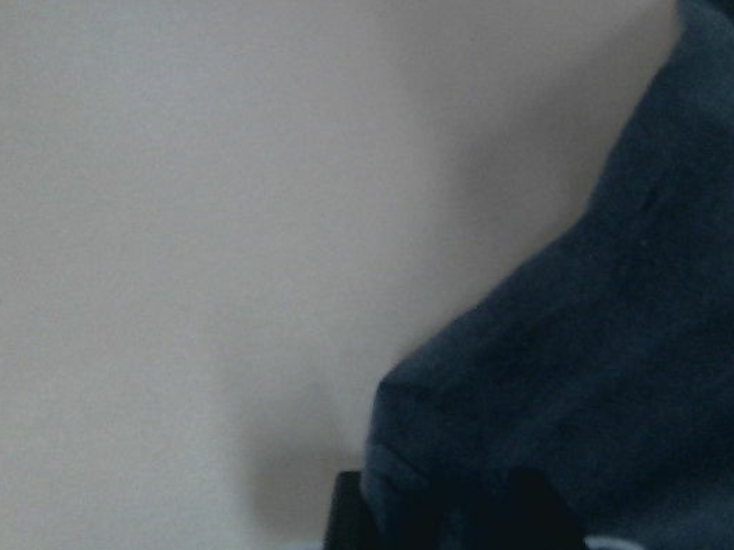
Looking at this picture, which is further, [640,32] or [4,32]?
[4,32]

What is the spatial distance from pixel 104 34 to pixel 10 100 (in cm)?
3.3

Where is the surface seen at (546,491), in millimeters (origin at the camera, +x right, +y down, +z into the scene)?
(39, 47, 140)

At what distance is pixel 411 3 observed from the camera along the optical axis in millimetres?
187

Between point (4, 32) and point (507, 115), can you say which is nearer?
point (507, 115)

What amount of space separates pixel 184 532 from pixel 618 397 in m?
0.113

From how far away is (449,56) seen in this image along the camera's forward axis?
0.594ft

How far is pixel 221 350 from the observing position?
16.9 cm

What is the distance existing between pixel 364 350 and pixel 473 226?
0.043 meters

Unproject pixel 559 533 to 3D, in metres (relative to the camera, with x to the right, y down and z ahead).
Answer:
(0.036, 0.049, 0.122)

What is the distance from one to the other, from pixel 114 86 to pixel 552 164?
12.6 centimetres

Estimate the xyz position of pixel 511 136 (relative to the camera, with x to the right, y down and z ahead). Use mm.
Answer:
(39, -37, 173)

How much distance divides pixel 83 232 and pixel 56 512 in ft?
0.238

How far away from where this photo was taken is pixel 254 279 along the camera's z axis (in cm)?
17.2

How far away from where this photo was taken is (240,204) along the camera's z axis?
0.582 feet

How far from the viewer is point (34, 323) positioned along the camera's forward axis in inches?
6.94

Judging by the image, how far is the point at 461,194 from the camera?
171mm

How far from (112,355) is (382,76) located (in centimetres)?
10.4

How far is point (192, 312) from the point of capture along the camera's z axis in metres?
0.172

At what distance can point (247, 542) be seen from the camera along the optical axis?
159 millimetres
